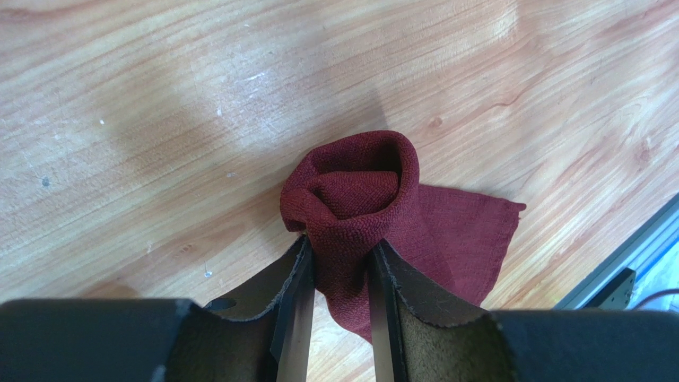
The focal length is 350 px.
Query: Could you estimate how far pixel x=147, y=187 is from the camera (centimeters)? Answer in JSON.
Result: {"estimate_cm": 12.2}
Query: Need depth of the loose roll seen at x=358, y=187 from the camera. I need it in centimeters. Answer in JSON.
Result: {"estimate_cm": 13.9}
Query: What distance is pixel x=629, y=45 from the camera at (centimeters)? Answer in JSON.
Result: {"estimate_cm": 25.4}
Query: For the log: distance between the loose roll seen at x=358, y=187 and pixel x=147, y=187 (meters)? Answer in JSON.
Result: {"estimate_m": 0.078}
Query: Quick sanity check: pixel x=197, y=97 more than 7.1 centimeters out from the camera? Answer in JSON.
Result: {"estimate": true}
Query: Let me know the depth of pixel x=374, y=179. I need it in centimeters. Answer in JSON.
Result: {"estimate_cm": 14.1}
